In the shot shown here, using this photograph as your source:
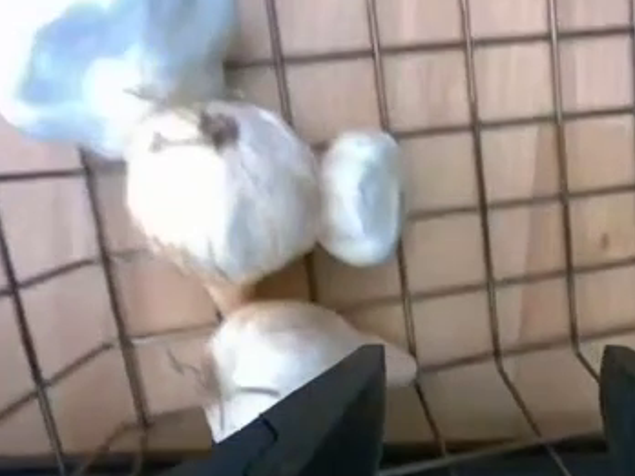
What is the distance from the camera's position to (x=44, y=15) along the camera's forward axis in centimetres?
13.5

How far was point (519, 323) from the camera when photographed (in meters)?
0.196

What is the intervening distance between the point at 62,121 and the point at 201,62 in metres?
0.034

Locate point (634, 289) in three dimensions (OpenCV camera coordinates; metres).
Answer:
(0.113, 0.018, 0.195)

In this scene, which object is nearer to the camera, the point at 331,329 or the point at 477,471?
the point at 331,329

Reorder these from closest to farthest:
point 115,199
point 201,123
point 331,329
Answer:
point 201,123 < point 331,329 < point 115,199

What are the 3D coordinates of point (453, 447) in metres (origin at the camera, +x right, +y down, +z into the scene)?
(0.048, 0.075, 0.202)

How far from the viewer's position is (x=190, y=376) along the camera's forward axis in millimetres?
190

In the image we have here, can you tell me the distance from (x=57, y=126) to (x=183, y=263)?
0.042 m

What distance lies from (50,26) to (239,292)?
0.077 meters

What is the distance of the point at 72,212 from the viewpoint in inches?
7.18

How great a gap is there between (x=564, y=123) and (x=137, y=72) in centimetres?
12.7

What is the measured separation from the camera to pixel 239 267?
0.142 m

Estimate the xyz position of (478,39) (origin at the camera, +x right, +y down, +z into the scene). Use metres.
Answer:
(0.050, -0.062, 0.180)

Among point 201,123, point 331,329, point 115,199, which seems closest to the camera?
point 201,123

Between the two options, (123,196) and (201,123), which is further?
(123,196)

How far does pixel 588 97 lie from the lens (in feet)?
0.603

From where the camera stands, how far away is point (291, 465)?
66mm

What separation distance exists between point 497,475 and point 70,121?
0.524 feet

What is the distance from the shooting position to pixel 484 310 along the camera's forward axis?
194mm

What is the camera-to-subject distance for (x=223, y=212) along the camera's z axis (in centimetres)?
13.7

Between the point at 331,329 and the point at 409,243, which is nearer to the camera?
the point at 331,329

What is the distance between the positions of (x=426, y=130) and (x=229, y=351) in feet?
0.290
